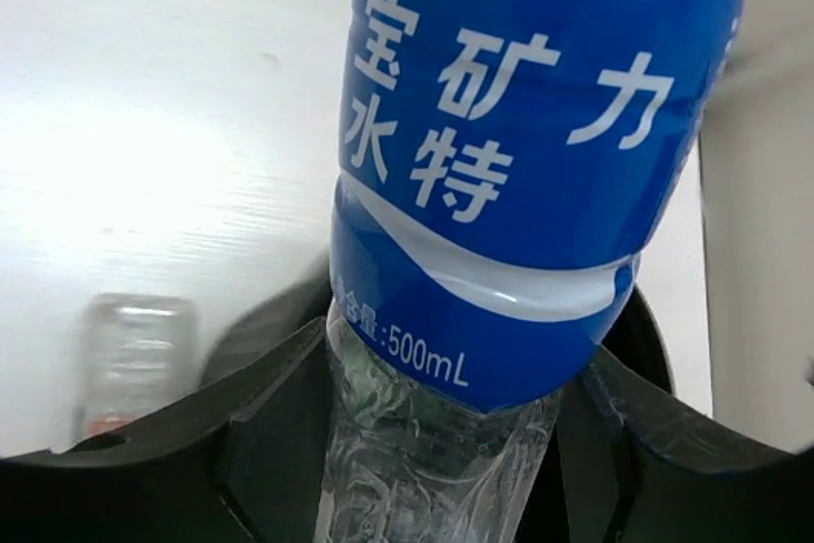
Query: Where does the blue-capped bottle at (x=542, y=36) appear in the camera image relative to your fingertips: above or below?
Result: above
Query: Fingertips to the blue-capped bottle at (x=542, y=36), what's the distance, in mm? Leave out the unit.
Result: 93
